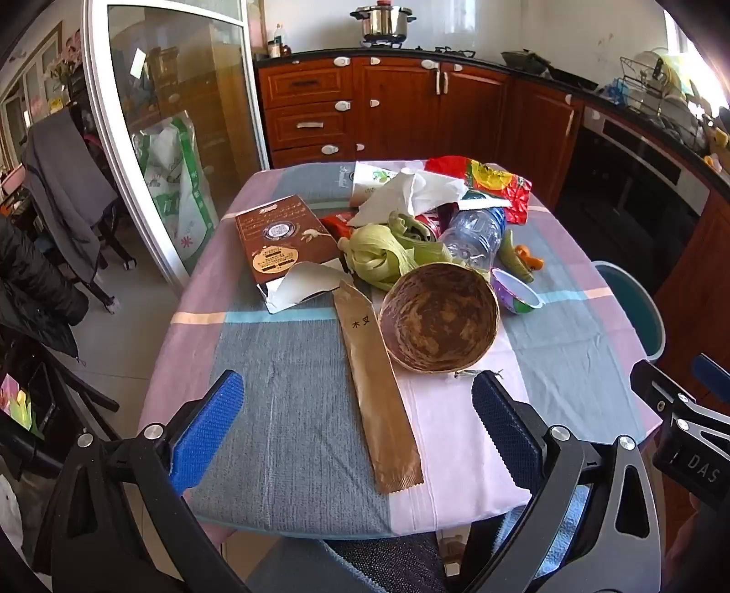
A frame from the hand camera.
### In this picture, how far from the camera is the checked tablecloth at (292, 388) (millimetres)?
225

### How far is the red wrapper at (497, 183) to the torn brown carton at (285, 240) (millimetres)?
325

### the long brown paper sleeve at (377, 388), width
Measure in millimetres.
34

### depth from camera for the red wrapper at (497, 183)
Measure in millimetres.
369

